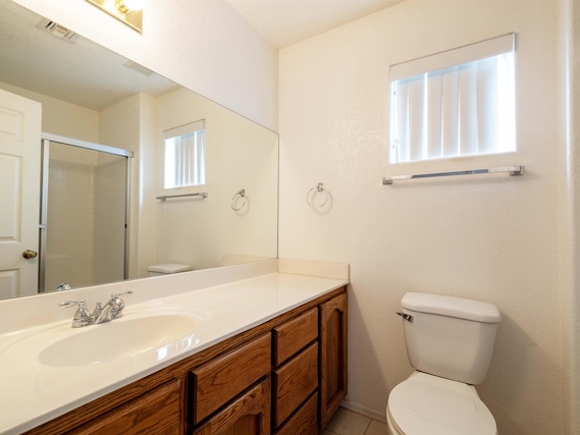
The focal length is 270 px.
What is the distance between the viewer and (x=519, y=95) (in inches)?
51.8

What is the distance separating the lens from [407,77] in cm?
158

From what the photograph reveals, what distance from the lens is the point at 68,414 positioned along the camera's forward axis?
0.51 metres

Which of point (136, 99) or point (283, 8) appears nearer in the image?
point (136, 99)

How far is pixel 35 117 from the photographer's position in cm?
94

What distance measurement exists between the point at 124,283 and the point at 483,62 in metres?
2.02

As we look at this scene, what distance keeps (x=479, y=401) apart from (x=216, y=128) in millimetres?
1812

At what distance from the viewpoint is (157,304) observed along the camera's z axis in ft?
3.82

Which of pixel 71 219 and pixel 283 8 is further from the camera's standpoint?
pixel 283 8

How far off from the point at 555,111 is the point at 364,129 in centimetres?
88

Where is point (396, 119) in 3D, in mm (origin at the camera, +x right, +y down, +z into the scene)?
(639, -589, 1641)

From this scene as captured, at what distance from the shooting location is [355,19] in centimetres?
174

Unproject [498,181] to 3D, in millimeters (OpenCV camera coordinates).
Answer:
(1032, -176, 1345)

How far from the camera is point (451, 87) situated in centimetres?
149

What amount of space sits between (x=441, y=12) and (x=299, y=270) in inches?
67.9

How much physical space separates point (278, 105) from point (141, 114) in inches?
41.9

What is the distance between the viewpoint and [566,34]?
115 cm

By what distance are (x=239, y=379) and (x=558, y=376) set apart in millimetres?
1422

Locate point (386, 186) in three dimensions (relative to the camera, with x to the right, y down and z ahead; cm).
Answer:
(58, -18, 162)

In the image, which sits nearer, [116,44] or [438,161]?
[116,44]

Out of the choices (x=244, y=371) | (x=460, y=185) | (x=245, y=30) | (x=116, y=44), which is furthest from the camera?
(x=245, y=30)

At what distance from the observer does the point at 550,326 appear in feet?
4.07

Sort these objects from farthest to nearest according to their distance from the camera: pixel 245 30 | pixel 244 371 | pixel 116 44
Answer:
pixel 245 30 > pixel 116 44 > pixel 244 371
